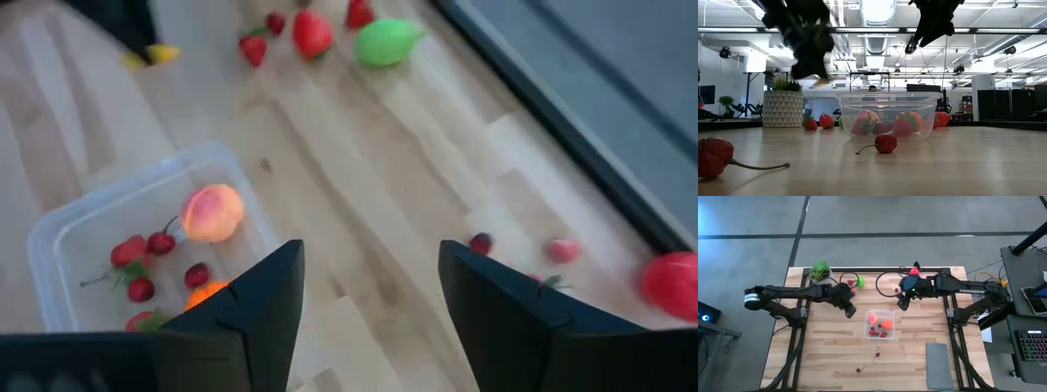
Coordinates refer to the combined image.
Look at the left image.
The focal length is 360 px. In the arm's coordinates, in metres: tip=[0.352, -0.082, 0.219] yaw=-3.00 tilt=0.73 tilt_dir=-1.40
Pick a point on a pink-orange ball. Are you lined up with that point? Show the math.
Pink-orange ball: pixel (212, 212)
Where the gripper would land if it went straight down: (365, 306)
Gap right in the picture: about -0.130 m
Gap up in the picture: about 0.073 m
Picture right, in the arm's axes = (cos(yaw), sin(yaw)) = (cos(-3.00), sin(-3.00)) = (-0.990, -0.141)
Picture up, in the arm's axes = (-sin(yaw), cos(yaw)) = (0.141, -0.990)
Move = gap right * picture right + gap up * picture up = -0.130 * (-0.990, -0.141) + 0.073 * (0.141, -0.990) = (0.139, -0.054) m
Goal = tip + move = (0.352, -0.082) + (0.139, -0.054) = (0.491, -0.136) m
Distance to move = sqrt(0.139^2 + (-0.054)^2) = 0.149 m
Lined up (within 0.02 m)? 0.149 >= 0.02, so no
